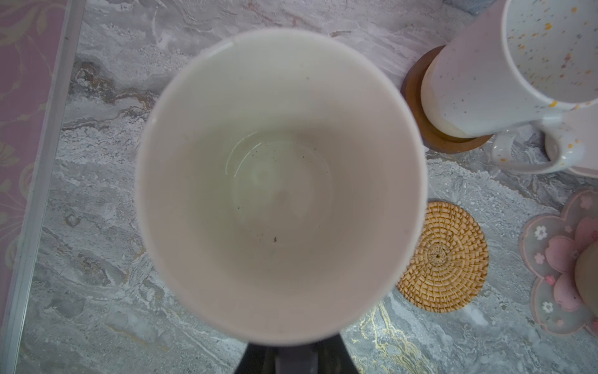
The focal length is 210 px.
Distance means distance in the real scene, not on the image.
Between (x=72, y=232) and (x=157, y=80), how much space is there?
0.168 m

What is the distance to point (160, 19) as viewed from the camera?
0.225 m

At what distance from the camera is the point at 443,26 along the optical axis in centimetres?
23.9

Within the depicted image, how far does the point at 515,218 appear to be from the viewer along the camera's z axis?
23.3 cm

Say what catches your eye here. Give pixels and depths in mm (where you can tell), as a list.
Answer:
- coiled rattan coaster (443, 256): 223 mm
- lavender cup (277, 181)
- brown disc (413, 97): 222 mm
- speckled white cup (478, 81): 150 mm

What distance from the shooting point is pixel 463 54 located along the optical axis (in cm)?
15.8

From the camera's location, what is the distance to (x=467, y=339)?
22.5 cm

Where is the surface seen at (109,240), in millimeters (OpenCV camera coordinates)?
(-190, 54, 213)

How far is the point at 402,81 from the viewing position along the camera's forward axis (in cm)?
23.4

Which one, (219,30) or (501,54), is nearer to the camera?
(501,54)

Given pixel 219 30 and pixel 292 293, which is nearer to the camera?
pixel 292 293

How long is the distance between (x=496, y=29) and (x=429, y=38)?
0.405 ft

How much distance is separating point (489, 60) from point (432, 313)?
22.4cm

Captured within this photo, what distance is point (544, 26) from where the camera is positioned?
165 mm

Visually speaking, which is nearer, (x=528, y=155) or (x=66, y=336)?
(x=66, y=336)

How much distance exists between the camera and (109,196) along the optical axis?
0.215m

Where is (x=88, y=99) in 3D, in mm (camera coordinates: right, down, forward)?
(-217, -81, 218)

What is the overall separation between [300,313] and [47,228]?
0.954 feet
